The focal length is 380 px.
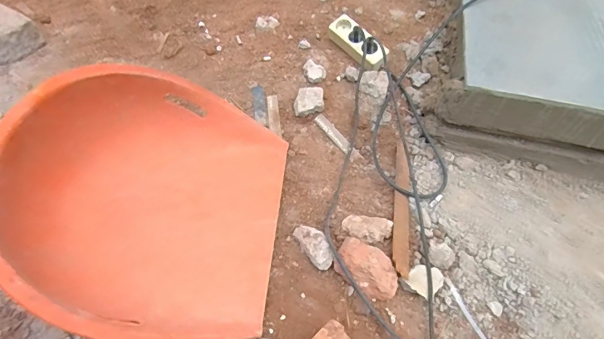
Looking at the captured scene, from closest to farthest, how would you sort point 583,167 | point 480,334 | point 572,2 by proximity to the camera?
point 480,334 < point 583,167 < point 572,2

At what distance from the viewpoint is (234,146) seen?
726mm

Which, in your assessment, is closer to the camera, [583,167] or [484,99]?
[484,99]

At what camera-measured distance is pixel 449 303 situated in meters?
0.630

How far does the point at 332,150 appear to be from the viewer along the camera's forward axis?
2.663ft

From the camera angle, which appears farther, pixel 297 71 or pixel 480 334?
pixel 297 71

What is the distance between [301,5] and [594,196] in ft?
2.673

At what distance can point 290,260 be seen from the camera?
668 mm

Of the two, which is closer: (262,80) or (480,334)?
(480,334)

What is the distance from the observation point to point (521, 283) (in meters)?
0.650

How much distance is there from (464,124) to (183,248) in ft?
1.919

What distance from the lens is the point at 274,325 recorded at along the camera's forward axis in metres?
0.597

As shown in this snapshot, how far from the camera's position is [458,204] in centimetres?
73.9

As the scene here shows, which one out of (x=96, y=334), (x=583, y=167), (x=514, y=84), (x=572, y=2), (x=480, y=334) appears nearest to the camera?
(x=96, y=334)

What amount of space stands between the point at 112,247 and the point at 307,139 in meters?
0.419

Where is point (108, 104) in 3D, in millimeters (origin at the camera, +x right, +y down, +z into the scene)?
(-325, -109, 640)

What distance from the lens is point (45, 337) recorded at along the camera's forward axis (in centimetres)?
53.9

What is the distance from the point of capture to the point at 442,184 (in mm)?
762

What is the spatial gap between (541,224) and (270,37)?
0.724 meters

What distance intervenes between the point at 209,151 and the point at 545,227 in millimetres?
650

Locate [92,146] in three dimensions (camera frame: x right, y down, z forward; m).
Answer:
(-0.355, -0.039, 0.645)

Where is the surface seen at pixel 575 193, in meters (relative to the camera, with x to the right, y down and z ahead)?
(0.556, 0.048, 0.774)

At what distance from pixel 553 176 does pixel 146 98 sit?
2.693 ft
